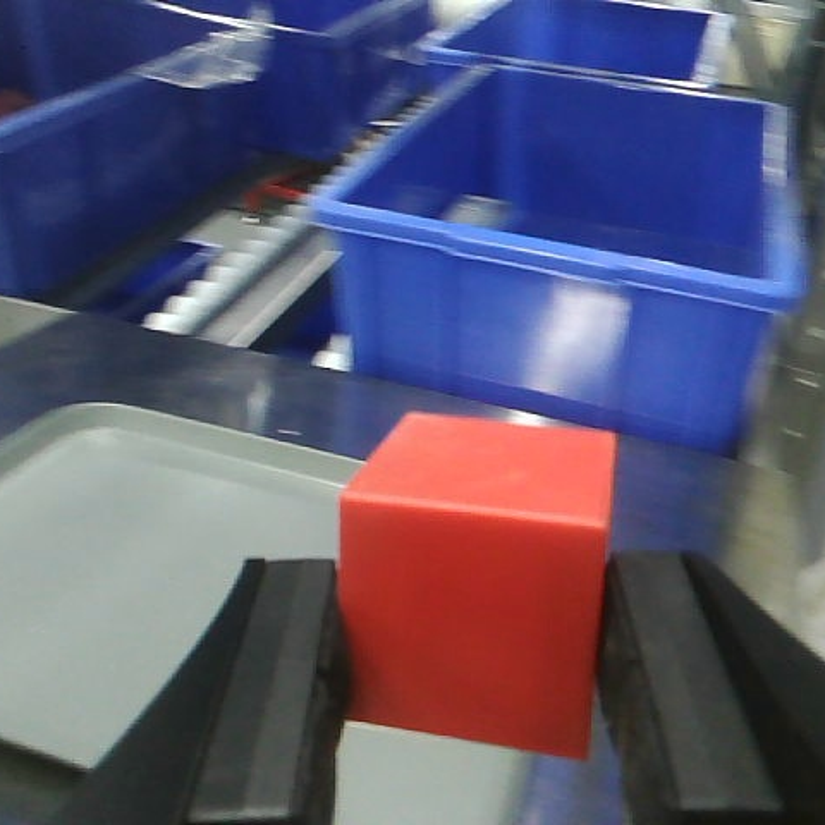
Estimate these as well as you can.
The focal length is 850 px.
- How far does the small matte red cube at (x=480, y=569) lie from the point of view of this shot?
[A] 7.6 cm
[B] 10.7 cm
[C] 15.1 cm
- [B]
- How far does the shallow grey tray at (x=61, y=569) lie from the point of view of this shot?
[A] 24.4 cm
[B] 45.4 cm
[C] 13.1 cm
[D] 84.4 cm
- [B]
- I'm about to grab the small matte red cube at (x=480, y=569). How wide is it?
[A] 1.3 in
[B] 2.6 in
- [A]
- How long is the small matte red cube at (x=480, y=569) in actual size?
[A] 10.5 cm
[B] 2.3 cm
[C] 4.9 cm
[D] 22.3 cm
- [C]
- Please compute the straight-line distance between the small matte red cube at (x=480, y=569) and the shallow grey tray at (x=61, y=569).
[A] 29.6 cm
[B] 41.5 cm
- [B]
